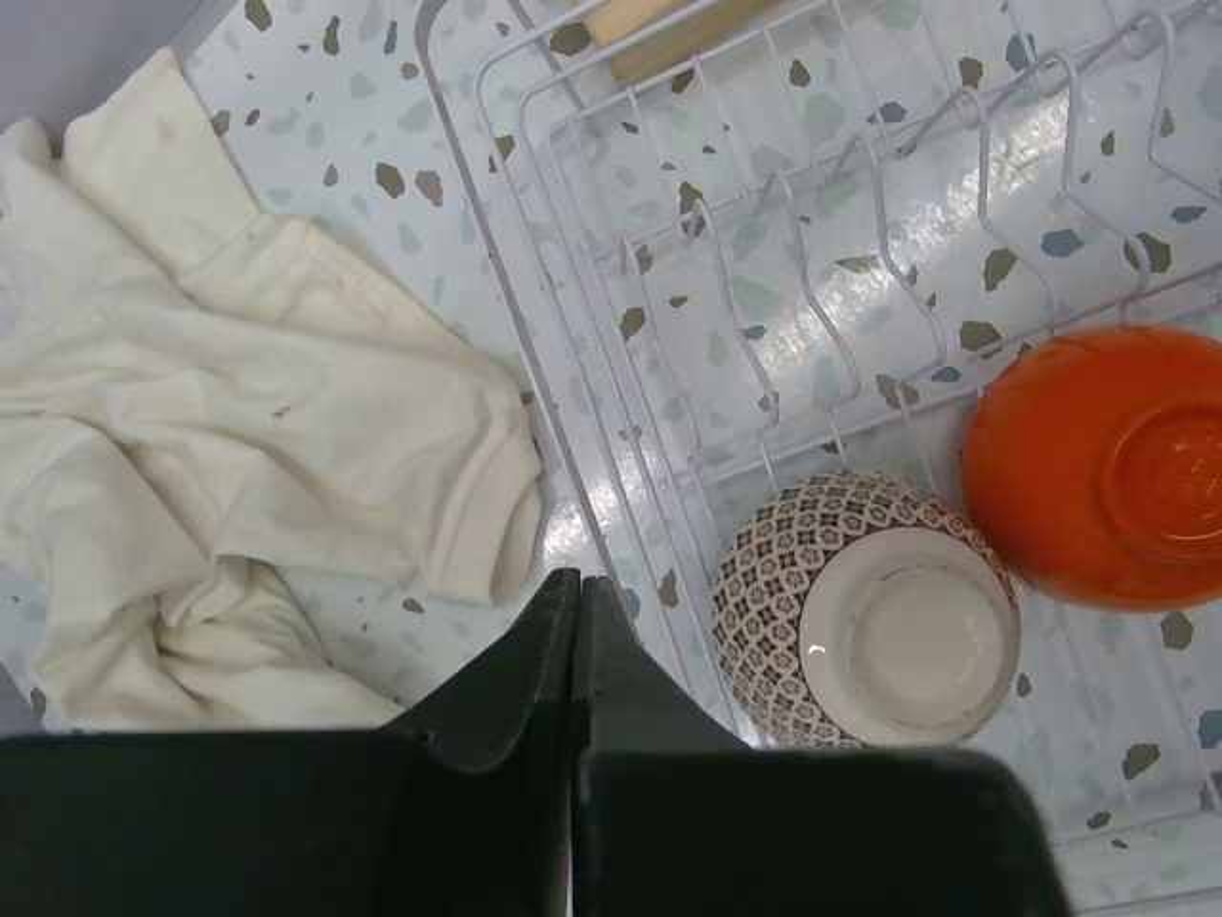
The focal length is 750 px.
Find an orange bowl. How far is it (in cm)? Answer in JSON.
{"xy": [1093, 453], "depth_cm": 24.2}
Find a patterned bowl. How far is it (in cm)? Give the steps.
Location: (867, 610)
Opposite edges: (715, 610), (1016, 610)
Size in the image = 1016 - 715 = 301 px
Physical size ≈ 10.3 cm
Distance from the camera = focal length · physical size / size in the image = 750 · 10.3 / 301 = 25.7 cm
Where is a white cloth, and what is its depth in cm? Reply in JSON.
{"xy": [226, 396], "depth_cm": 37.1}
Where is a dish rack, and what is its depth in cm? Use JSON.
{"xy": [774, 256], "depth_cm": 33.5}
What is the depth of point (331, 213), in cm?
38.4
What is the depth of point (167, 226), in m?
0.401
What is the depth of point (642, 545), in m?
0.354
